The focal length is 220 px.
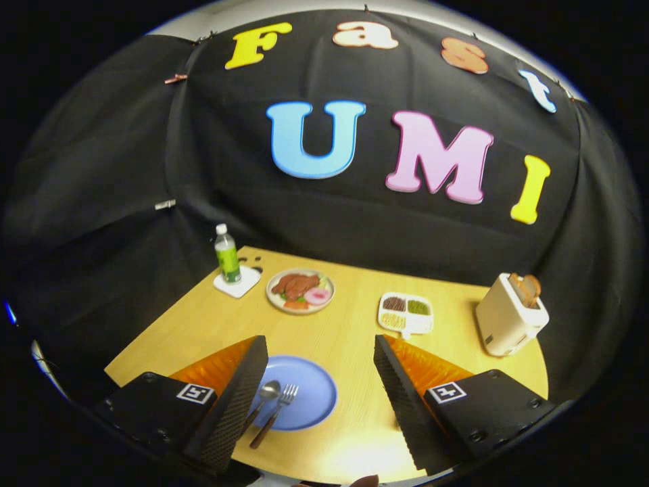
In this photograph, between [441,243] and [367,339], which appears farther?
[441,243]

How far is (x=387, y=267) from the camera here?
824 mm

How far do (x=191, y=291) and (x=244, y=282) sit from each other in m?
0.184

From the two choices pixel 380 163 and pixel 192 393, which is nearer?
pixel 192 393

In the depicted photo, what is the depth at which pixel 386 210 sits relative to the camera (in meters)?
0.721

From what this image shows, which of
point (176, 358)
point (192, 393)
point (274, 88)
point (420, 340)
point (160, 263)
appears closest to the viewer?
point (192, 393)

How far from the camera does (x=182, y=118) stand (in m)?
0.685

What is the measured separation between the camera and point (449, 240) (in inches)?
28.04

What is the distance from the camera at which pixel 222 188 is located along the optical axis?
2.707 feet

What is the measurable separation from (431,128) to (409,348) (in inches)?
28.01

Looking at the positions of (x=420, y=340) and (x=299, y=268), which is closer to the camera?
(x=420, y=340)

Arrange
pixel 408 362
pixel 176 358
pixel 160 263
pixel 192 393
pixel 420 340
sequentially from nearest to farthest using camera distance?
1. pixel 192 393
2. pixel 408 362
3. pixel 176 358
4. pixel 420 340
5. pixel 160 263

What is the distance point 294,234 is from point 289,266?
14.4cm

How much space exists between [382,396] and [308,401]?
14.8cm

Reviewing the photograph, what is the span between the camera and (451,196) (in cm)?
63.8

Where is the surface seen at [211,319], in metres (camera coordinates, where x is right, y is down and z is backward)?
(-0.305, 0.231, -0.507)

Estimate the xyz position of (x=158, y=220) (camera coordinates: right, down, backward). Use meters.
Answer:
(-0.740, -0.129, -0.784)

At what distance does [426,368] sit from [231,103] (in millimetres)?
980

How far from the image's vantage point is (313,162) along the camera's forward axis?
0.696 m

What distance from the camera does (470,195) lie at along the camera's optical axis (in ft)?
2.025

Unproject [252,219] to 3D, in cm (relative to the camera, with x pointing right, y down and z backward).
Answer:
(-29.3, -11.4, -86.8)

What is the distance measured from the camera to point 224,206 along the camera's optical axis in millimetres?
873

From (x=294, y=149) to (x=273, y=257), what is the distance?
18.72 inches
